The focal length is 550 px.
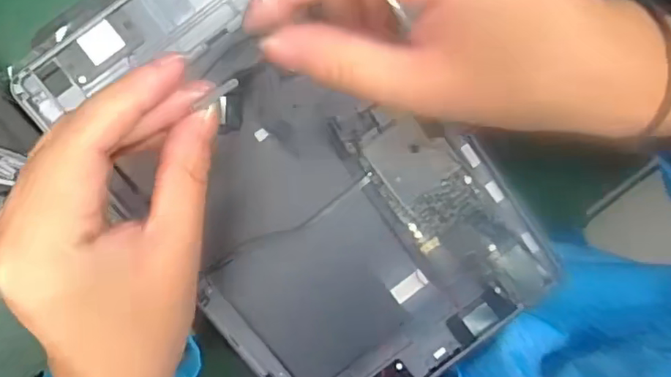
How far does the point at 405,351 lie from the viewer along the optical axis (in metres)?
0.31

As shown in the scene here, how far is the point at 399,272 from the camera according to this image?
11.85 inches

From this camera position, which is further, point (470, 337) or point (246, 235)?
point (470, 337)

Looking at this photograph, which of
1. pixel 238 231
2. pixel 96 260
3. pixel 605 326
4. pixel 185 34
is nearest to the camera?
pixel 96 260

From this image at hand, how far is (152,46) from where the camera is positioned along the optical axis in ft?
0.82

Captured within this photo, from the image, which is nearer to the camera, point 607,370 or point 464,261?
point 607,370

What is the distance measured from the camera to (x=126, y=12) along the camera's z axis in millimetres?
246

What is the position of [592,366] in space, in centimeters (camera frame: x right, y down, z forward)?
(12.2, 8.5, 27.5)

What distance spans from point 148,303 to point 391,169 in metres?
0.14

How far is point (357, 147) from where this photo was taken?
28.1cm

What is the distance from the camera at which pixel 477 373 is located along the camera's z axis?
30.4cm

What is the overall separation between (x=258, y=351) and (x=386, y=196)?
0.11m

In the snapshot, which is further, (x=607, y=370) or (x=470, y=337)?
(x=470, y=337)

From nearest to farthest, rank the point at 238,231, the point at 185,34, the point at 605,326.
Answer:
the point at 185,34 < the point at 238,231 < the point at 605,326

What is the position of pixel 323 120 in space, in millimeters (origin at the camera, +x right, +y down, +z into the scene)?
(-7, -34, 275)

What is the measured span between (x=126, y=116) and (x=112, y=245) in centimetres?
4.1

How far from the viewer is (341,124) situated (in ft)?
0.91

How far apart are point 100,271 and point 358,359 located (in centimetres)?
17.8

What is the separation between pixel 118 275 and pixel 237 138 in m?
0.11

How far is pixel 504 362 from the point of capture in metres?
0.30

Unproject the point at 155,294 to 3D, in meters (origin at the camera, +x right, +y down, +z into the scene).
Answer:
(-0.062, 0.036, 0.188)

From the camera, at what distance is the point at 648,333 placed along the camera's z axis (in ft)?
0.94

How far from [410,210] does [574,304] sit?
0.12 metres
